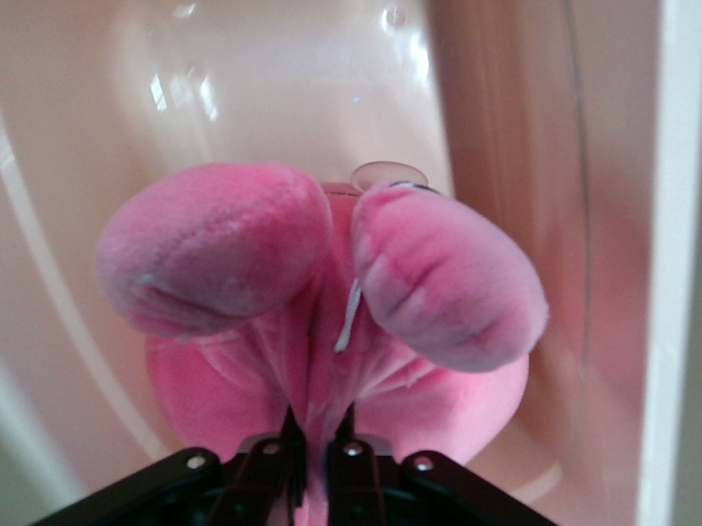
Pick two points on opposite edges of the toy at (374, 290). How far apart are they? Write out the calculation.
Actual size ~ 13.4 cm
Opposite edges: (156, 397), (498, 230)
Apparent size = sqrt((498 - 156)**2 + (397 - 230)**2) = 381 px
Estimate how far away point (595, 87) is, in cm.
21.5
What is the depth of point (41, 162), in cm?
23.1
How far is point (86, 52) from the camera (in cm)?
22.6
